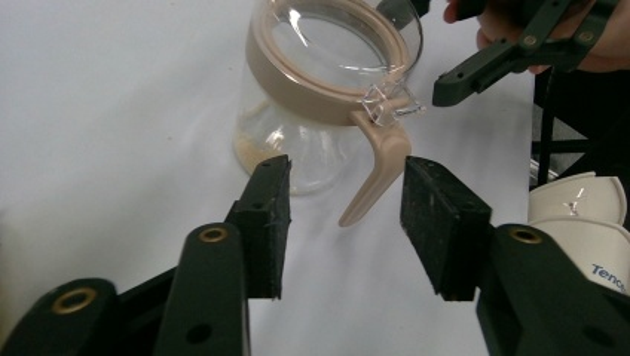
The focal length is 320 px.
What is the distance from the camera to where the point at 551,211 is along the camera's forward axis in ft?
0.825

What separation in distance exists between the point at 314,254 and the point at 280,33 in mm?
124

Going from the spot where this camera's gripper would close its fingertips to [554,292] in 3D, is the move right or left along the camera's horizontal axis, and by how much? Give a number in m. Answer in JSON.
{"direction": "right", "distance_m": 0.031}

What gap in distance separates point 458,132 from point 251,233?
26.2cm

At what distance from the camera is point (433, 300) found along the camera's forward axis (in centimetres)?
20.4

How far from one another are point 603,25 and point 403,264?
0.175 m

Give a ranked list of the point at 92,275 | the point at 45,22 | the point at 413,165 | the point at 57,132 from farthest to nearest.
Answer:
the point at 45,22, the point at 57,132, the point at 92,275, the point at 413,165

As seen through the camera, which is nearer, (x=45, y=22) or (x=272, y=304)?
(x=272, y=304)

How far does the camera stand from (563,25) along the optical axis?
0.183 metres

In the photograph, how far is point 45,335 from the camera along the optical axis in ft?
0.161

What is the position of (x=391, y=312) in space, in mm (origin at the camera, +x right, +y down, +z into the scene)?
(46, 80, 192)

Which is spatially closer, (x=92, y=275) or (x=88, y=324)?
(x=88, y=324)

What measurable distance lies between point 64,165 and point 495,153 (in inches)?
12.71

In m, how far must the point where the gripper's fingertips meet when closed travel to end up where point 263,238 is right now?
0.043

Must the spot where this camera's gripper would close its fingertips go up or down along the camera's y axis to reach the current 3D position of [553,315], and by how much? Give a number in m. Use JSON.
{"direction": "down", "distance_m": 0.019}

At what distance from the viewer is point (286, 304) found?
17.7 cm

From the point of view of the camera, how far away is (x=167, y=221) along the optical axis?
0.591ft

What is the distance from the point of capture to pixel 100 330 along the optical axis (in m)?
0.052

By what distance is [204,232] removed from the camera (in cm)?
7.3

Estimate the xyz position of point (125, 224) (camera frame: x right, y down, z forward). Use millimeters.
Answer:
(-102, 25, 173)

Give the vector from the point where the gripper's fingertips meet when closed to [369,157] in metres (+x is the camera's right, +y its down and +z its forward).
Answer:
(0.031, -0.017, 0.134)

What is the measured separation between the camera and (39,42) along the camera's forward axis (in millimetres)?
212

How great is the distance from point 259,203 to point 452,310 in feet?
0.587

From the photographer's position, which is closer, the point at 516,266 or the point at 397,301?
the point at 516,266

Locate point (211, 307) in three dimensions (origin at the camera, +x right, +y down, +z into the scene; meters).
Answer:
(-0.017, 0.021, 0.053)

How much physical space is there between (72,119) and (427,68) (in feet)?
0.973

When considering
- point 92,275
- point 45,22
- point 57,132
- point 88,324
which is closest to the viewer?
point 88,324
